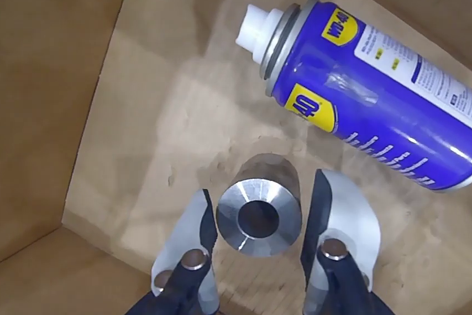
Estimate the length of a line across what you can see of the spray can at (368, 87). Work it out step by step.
Actual size ≈ 4.7 cm
Opposite edges: (339, 138), (396, 40)
Apparent size = sqrt((396 - 339)^2 + (138 - 40)^2) = 113 px
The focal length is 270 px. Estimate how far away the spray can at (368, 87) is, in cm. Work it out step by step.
Distance = focal length * actual size / apparent size = 270 * 4.7 / 113 = 11.2 cm
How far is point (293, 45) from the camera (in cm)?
10.6
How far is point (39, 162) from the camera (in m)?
0.143
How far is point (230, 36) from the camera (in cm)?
14.3
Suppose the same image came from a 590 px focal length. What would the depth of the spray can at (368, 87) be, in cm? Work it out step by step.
Distance = focal length * actual size / apparent size = 590 * 4.7 / 113 = 24.5 cm
